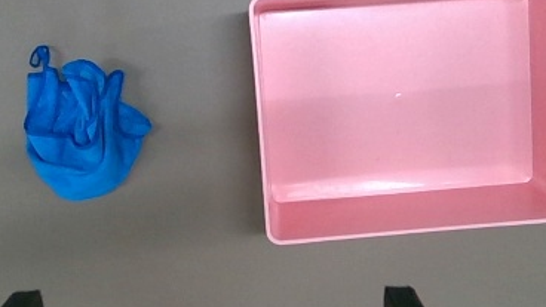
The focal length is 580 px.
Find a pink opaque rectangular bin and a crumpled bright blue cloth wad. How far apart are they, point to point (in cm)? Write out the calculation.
Pink opaque rectangular bin: pixel (420, 221), depth ≈ 57.4 cm
Crumpled bright blue cloth wad: pixel (82, 129), depth ≈ 60.5 cm
Offset in the image plane ≈ 35.9 cm
Depth offset = 60.5 − 57.4 = 3.1 cm
Distance = √(offset in the image plane² + depth offset²) = √(35.9² + 3.1²) = 36.0 cm
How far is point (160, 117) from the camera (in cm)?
63.9
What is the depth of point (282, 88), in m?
0.64
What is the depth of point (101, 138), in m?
0.60
